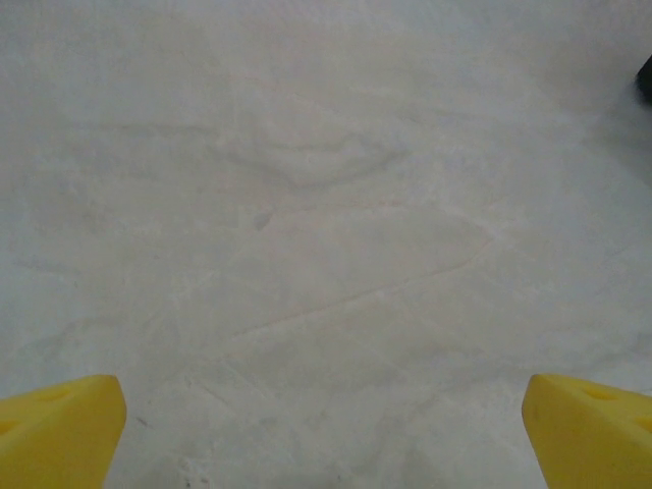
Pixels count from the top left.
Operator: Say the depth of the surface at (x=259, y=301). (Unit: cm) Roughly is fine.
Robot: ~15 cm.
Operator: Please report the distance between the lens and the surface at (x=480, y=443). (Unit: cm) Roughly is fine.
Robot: ~13 cm.
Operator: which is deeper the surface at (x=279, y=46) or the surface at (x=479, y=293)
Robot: The surface at (x=279, y=46).
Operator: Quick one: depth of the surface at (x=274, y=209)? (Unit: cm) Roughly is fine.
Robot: ~18 cm.
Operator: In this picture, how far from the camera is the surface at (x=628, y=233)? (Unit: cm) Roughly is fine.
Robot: ~19 cm.
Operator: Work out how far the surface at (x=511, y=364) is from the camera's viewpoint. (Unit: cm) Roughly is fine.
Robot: ~15 cm.
